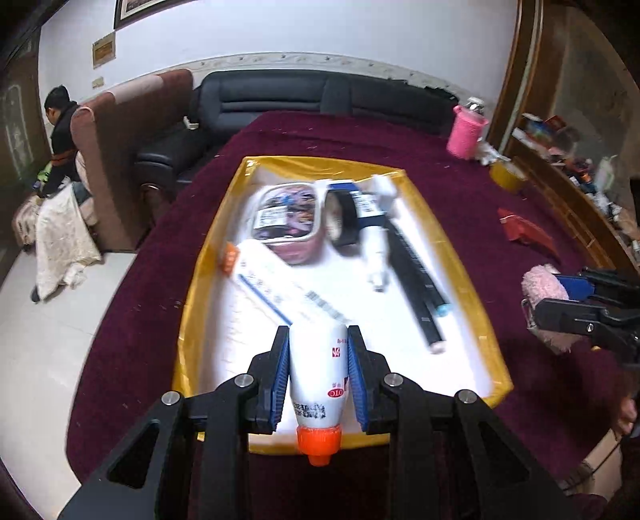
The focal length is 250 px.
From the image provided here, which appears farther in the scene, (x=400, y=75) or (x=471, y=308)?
(x=400, y=75)

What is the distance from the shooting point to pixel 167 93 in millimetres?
973

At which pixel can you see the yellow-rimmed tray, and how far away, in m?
[192,296], 0.151 m

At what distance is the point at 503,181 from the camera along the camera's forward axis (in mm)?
475

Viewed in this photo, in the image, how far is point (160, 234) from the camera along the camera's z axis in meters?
0.240

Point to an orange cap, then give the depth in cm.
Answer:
(319, 441), 9.0 cm

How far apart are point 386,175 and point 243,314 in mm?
262

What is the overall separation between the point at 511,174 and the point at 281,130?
57.9 cm

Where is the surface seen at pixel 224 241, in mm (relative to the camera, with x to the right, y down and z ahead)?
(-93, -28, 230)

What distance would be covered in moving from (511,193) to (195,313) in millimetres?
696

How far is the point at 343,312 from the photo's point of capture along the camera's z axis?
0.202 m

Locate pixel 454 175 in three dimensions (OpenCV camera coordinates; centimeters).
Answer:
(29.4, -20.4, 45.0)

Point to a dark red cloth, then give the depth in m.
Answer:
(460, 188), 0.412 m

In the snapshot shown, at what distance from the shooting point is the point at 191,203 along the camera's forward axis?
11.05 inches

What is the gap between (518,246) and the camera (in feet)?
1.037

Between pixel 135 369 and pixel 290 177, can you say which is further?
pixel 290 177

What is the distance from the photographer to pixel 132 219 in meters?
1.055

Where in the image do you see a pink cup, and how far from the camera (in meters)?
(464, 134), 0.492 meters

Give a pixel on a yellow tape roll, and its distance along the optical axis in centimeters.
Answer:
(506,176), 46.2 centimeters

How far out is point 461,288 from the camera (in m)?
0.194

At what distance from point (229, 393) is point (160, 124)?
1588 millimetres

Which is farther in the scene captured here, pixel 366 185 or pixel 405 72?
pixel 405 72
